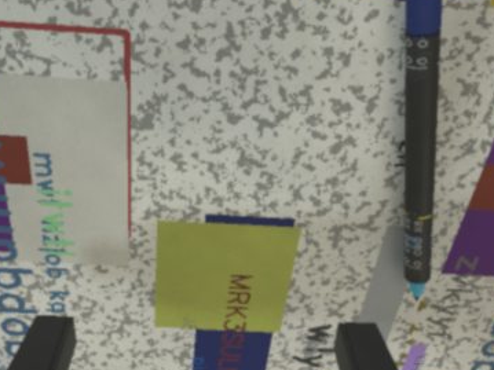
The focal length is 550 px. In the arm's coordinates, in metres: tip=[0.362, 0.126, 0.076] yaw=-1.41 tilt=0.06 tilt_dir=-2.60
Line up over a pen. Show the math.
Pen: pixel (420, 129)
Where the gripper would land: (204, 253)
Gap right in the picture: about 0.058 m
Gap up in the picture: about 0.050 m
Picture right, in the arm's axes = (cos(yaw), sin(yaw)) = (cos(-1.41), sin(-1.41)) = (0.160, -0.987)
Picture up, in the arm's axes = (-sin(yaw), cos(yaw)) = (0.987, 0.160)
Move = gap right * picture right + gap up * picture up = 0.058 * (0.160, -0.987) + 0.050 * (0.987, 0.160) = (0.059, -0.049) m
Target = tip + move = (0.362, 0.126) + (0.059, -0.049) = (0.421, 0.077) m
Distance to move = sqrt(0.059^2 + (-0.049)^2) = 0.077 m
Lined up to begin with (within 0.02 m)? 0.077 >= 0.02, so no
